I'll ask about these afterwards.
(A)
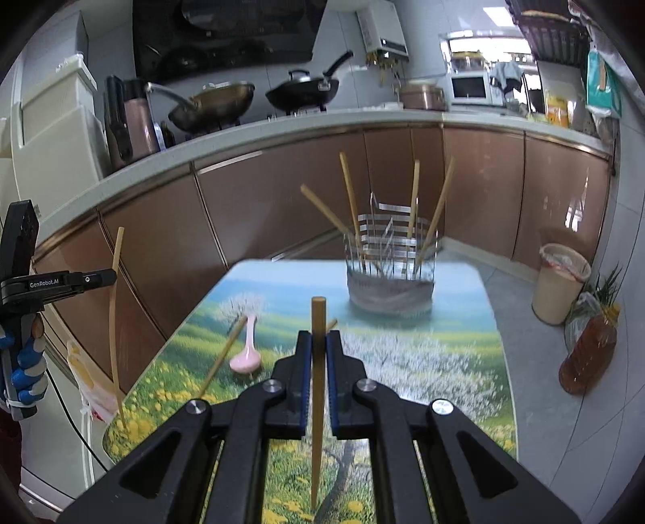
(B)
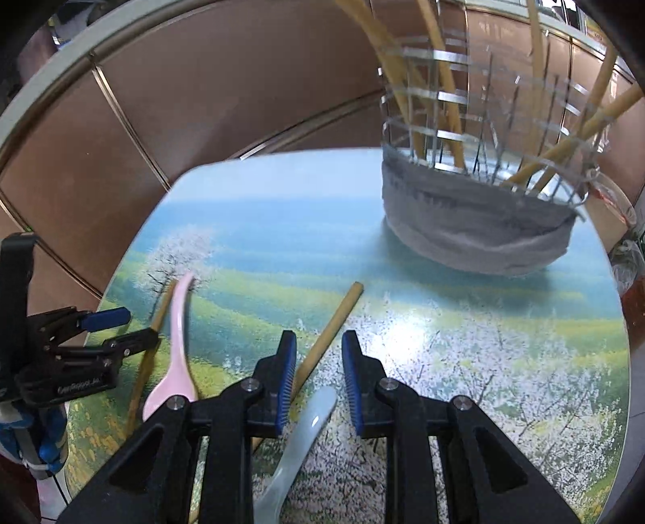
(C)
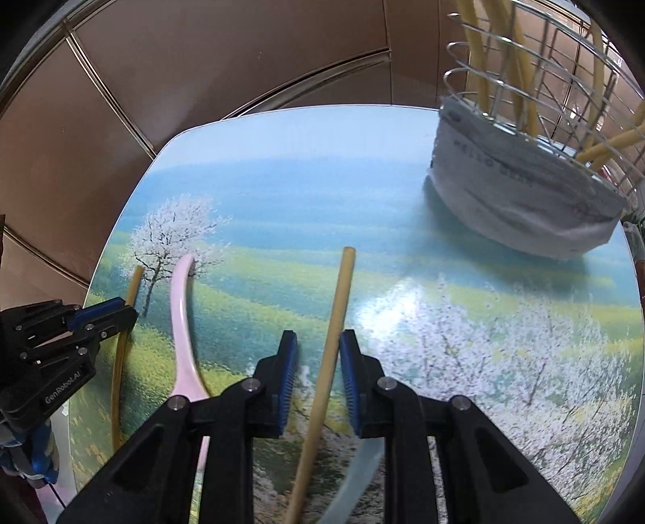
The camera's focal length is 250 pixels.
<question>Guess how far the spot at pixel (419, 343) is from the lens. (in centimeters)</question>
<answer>11.9 cm</answer>
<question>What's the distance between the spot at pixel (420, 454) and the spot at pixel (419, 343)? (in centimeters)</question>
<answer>7.7 cm</answer>
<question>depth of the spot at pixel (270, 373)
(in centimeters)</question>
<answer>8.7 cm</answer>
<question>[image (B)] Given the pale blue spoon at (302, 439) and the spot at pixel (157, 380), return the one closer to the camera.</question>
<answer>The pale blue spoon at (302, 439)</answer>
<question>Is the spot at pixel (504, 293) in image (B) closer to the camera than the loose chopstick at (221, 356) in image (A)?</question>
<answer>Yes</answer>
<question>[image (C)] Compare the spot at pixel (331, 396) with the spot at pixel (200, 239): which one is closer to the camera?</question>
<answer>The spot at pixel (331, 396)</answer>
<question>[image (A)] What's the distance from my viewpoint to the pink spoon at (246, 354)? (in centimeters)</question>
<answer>35.5 cm</answer>
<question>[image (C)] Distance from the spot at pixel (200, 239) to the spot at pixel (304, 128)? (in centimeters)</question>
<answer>14.2 cm</answer>
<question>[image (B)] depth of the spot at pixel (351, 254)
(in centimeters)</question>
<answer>18.9 cm</answer>
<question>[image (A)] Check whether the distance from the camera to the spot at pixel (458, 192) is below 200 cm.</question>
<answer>Yes</answer>
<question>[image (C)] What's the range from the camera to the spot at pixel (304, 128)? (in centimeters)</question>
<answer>21.2 cm</answer>
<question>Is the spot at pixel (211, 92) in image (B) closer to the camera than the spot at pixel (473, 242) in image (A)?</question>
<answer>Yes</answer>
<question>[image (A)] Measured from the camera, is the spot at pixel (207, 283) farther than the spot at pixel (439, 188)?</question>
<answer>No</answer>
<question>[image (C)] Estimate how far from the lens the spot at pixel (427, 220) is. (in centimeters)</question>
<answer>14.8 cm</answer>
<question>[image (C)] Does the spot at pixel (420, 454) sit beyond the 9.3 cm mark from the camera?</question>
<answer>No</answer>
